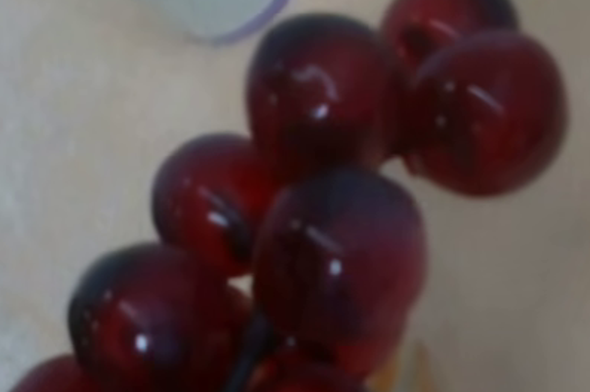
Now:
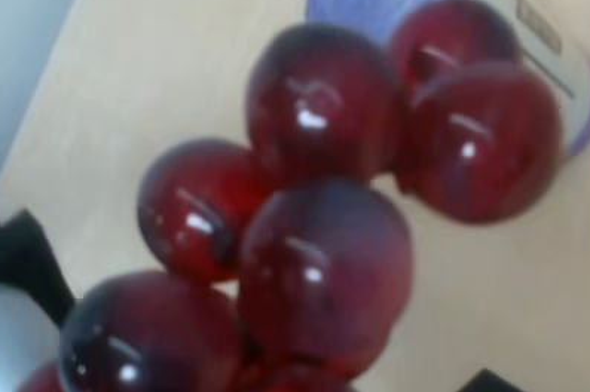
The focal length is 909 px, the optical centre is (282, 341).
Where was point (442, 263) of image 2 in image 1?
[117, 139]
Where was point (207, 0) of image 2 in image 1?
out of view
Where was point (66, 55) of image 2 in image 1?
out of view
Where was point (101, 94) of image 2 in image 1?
out of view
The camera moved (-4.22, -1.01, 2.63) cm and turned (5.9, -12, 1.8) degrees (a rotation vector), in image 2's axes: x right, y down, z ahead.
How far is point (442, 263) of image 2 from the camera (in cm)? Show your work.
Same point in image 1: (117, 139)
Lens distortion: small
Corrected for the turn = (117, 139) rotated by (-5.9, 12, -1.8) degrees = (306, 240)
Parallax in x = 306 - 442 = -136 px
Pixels from centre = 306 - 282 = 24 px
Depth = (focal length * move right - pixels from centre * move ahead) / parallax = (909 * (-4.22) - 24 * 2.63) / (-136) = (-3835.98 - 63.12) / (-136) = -3899.1 / (-136) = 28.7 cm
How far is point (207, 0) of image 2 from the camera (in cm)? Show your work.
Same point in image 1: out of view, so can't triangulate
Depth by eye: about 34.3 cm
